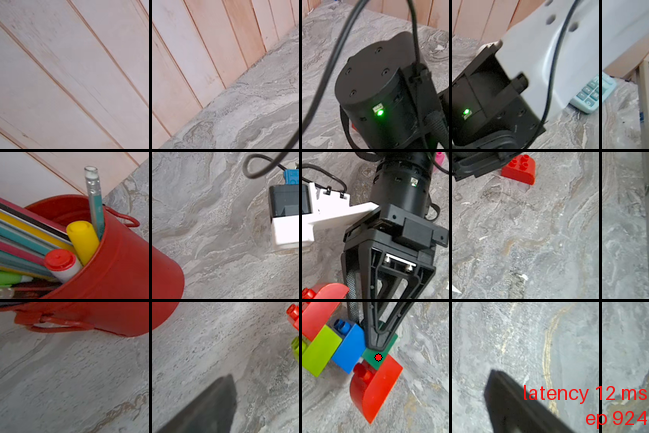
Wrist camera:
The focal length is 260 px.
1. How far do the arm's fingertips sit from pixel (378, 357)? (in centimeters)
12.8
